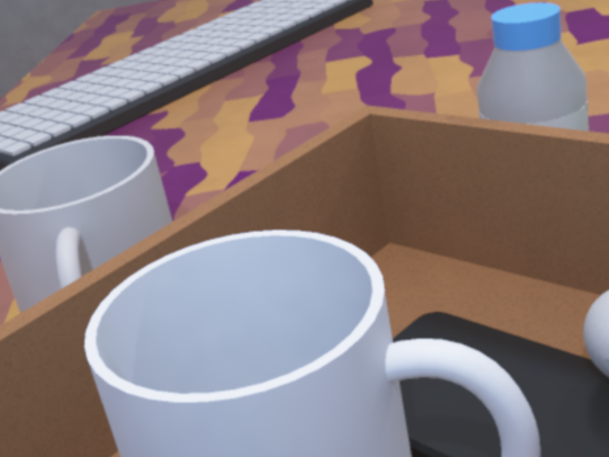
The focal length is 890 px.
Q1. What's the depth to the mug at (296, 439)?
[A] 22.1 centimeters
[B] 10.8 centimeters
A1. [A] 22.1 centimeters

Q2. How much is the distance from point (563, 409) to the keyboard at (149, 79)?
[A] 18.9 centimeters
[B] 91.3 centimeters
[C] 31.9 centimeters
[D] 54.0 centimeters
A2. [D] 54.0 centimeters

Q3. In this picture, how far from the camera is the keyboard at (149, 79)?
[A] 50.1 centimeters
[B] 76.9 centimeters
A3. [B] 76.9 centimeters

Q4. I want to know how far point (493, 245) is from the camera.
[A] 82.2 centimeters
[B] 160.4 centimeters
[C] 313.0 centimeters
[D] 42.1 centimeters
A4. [D] 42.1 centimeters

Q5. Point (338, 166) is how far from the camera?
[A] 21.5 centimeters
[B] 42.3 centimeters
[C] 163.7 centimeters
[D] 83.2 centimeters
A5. [B] 42.3 centimeters

